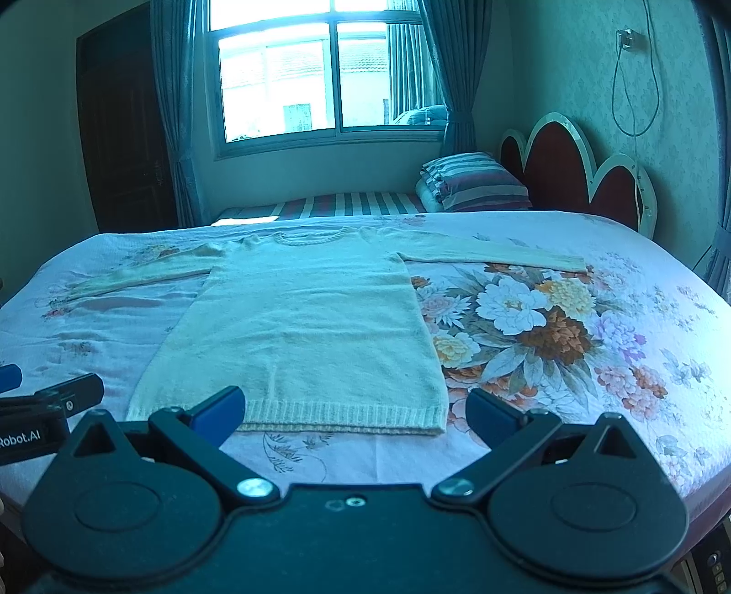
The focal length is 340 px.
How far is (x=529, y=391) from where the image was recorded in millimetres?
343

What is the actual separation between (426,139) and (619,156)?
4.628ft

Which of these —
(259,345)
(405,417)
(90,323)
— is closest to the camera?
(405,417)

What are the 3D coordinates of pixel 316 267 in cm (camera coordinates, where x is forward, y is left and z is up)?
(63.0, 7.9, 8.3)

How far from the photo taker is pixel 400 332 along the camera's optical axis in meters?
0.447

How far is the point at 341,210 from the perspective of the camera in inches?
77.18

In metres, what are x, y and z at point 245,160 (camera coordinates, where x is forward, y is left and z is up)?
(2.118, 0.789, 1.054)

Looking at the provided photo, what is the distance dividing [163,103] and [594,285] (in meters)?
2.472

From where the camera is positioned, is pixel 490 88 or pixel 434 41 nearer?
pixel 434 41

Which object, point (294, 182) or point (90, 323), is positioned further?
point (294, 182)

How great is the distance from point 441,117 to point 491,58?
2.049 feet

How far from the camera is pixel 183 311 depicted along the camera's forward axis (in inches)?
20.92

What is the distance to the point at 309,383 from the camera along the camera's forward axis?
37.2cm

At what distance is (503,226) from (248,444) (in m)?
0.753

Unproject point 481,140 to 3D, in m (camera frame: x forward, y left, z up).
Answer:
(2.055, -0.850, 1.192)

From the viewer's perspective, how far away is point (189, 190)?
201.9 cm

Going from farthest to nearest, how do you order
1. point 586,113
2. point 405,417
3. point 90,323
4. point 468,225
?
point 586,113 > point 468,225 > point 90,323 > point 405,417

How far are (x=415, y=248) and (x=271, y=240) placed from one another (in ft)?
1.094

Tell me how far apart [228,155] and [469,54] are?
180.8 centimetres

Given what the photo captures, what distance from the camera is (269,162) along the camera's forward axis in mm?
2147

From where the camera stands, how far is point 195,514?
4.7 cm

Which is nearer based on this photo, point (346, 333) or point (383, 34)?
point (346, 333)

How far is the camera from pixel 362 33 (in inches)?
69.78
